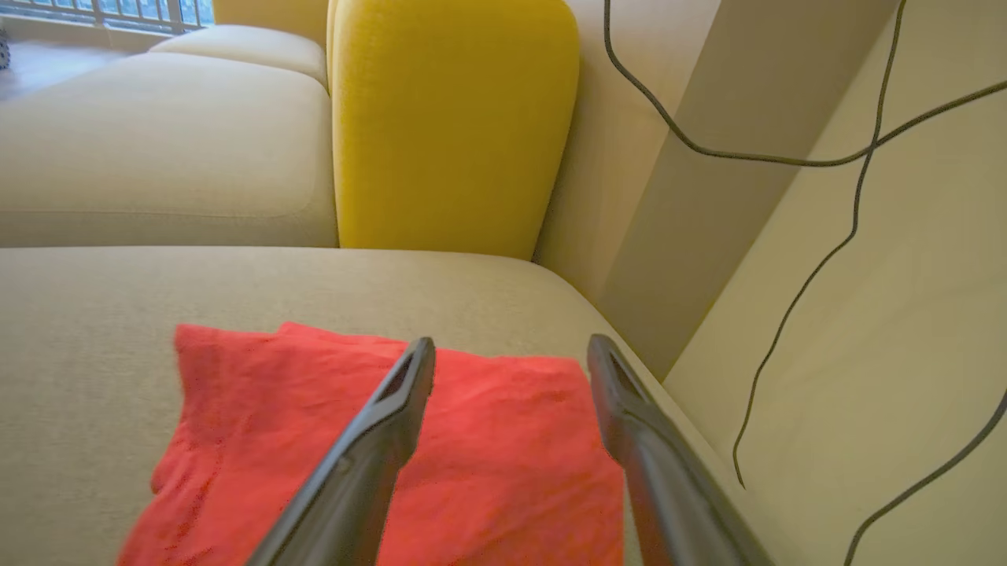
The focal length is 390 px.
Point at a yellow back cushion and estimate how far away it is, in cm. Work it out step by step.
Pixel: (453, 118)
Edges: (333, 130), (569, 130)
Size in the image = 569 − 333 = 236 px
Physical size ≈ 30.3 cm
Distance = focal length × physical size / size in the image = 390 × 30.3 / 236 = 50.1 cm
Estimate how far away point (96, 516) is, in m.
0.172
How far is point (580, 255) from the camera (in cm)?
54.7
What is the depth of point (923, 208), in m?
0.373
